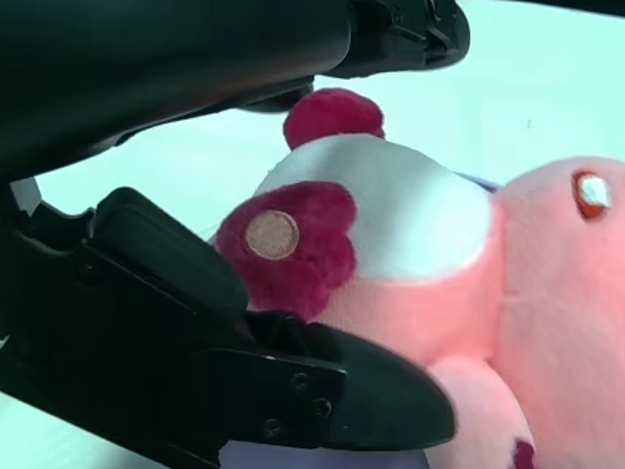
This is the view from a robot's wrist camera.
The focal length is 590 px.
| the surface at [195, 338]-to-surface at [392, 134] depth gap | 236 mm |
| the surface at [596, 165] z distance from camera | 162 mm |
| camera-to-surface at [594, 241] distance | 146 mm |
